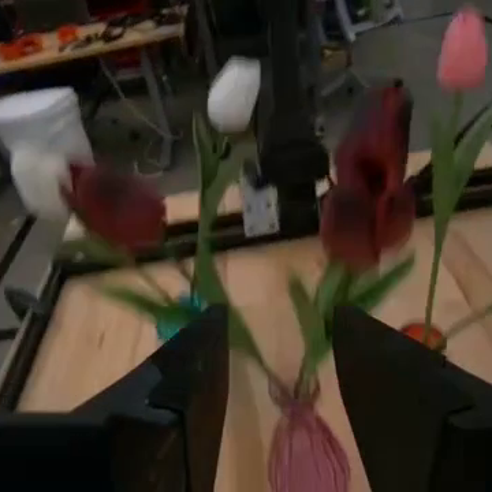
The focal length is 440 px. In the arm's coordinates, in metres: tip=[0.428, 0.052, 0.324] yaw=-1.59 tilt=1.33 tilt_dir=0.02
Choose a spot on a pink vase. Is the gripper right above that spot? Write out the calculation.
Pink vase: pixel (309, 469)
Where the gripper would land: below the picture
Offset right in the picture ~ -0.011 m
Offset up in the picture ~ 0.111 m
Picture right, in the arm's axes = (cos(yaw), sin(yaw)) = (cos(-1.59), sin(-1.59)) = (-0.019, -1.000)
Picture up, in the arm's axes = (-sin(yaw), cos(yaw)) = (1.000, -0.019)
Move = offset right * picture right + offset up * picture up = -0.011 * (-0.019, -1.000) + 0.111 * (1.000, -0.019) = (0.111, 0.009) m
New position = tip + move = (0.428, 0.052) + (0.111, 0.009) = (0.539, 0.061) m
Distance to move = sqrt(0.111**2 + 0.009**2) = 0.111 m
Lined up (within 0.02 m)? 0.111 >= 0.02, so no
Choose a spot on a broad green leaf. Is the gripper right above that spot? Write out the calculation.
Broad green leaf: pixel (170, 313)
Where the gripper would land: below the picture
Offset right in the picture ~ -0.065 m
Offset up in the picture ~ 0.095 m
Picture right, in the arm's axes = (cos(yaw), sin(yaw)) = (cos(-1.59), sin(-1.59)) = (-0.019, -1.000)
Picture up, in the arm's axes = (-sin(yaw), cos(yaw)) = (1.000, -0.019)
Move = offset right * picture right + offset up * picture up = -0.065 * (-0.019, -1.000) + 0.095 * (1.000, -0.019) = (0.096, 0.063) m
New position = tip + move = (0.428, 0.052) + (0.096, 0.063) = (0.524, 0.115) m
Distance to move = sqrt(0.096**2 + 0.063**2) = 0.115 m
Lined up (within 0.02 m)? 0.115 >= 0.02, so no
